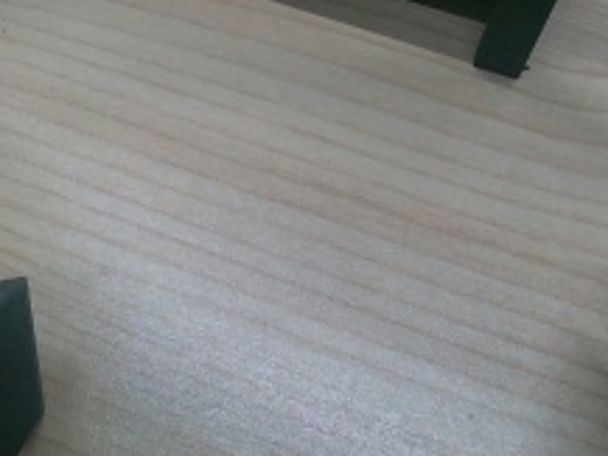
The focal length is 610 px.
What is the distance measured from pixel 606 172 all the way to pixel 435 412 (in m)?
0.05

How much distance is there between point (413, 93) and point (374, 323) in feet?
0.13

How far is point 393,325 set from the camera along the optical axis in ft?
0.26

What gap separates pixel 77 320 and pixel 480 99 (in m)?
0.07

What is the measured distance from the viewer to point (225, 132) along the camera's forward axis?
93mm

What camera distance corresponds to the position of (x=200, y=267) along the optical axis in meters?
0.08

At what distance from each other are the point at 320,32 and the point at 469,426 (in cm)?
6.7

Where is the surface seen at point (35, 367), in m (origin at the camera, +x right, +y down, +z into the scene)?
(-0.028, 0.015, 0.062)

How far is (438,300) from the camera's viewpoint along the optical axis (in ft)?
0.26

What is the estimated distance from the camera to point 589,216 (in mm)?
88

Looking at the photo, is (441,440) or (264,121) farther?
(264,121)

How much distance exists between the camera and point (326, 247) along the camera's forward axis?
0.08 meters

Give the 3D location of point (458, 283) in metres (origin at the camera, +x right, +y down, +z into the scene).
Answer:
(0.020, 0.008, 0.082)

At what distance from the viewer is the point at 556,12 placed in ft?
0.36

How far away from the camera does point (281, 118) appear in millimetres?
94

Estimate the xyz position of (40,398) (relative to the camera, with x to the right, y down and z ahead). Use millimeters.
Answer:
(-31, 20, 69)

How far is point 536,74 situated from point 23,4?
8.7cm

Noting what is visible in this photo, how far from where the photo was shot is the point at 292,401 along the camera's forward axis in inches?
2.87

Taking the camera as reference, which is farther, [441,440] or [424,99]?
[424,99]
